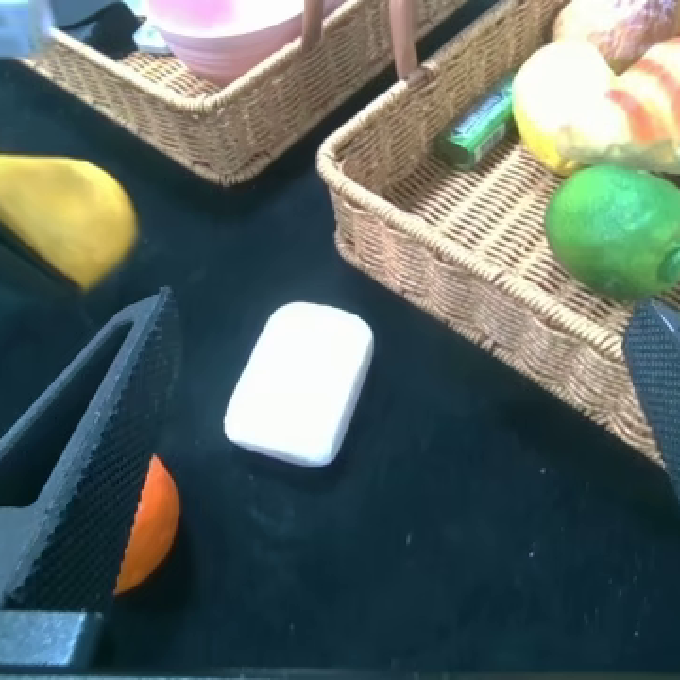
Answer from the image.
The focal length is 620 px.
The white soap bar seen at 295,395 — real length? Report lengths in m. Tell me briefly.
A ruler laid along the white soap bar seen at 295,395 would read about 0.087 metres.
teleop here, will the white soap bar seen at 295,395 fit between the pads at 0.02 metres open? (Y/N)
N.
